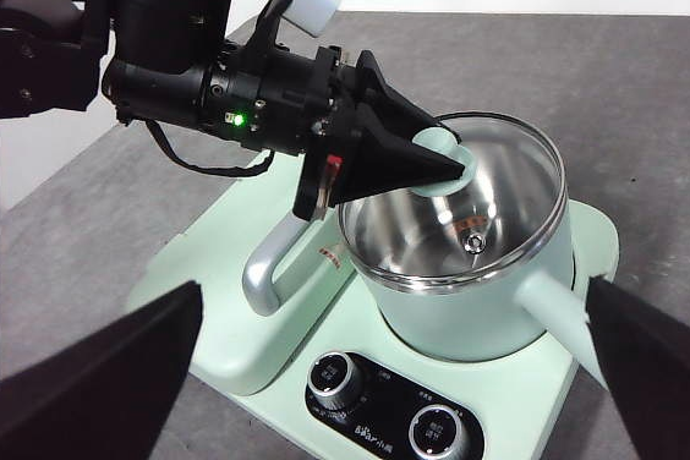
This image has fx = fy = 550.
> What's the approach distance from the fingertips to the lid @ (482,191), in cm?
25.6 centimeters.
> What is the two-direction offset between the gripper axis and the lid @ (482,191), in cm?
Right 6.3 centimeters; down 8.9 centimeters.
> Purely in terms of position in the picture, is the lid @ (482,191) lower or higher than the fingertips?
Higher.
